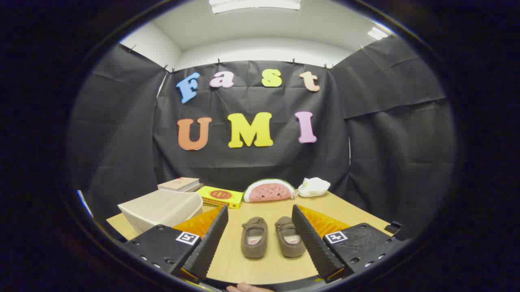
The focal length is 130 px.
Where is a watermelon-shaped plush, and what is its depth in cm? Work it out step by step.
Position in the image: (269, 190)
Opposite edges: (244, 192), (294, 188)
Size in the image = √((294 - 244)² + (192 - 188)²) = 50 px
Physical size ≈ 28.4 cm
Depth = focal length · physical size / size in the image = 130 · 28.4 / 50 = 73.8 cm
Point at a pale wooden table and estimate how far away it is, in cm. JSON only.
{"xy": [357, 211], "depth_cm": 43.1}
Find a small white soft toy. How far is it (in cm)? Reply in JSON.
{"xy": [314, 187], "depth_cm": 69.7}
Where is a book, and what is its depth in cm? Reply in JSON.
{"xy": [178, 184], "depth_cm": 63.8}
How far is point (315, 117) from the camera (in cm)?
106.7
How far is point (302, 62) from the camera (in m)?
1.143
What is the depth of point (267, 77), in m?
1.095
